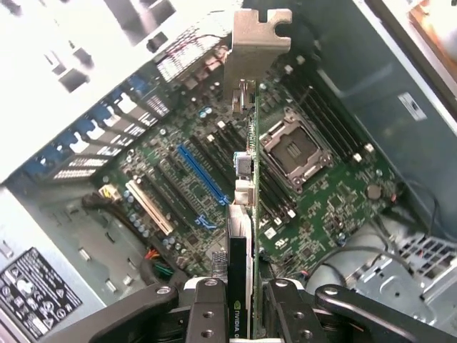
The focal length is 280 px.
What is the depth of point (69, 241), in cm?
25.4
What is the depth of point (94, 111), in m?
0.254
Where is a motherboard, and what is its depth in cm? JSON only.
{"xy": [325, 181], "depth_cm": 38.2}
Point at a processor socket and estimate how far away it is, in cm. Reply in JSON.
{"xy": [297, 153], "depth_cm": 37.9}
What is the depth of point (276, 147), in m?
0.377
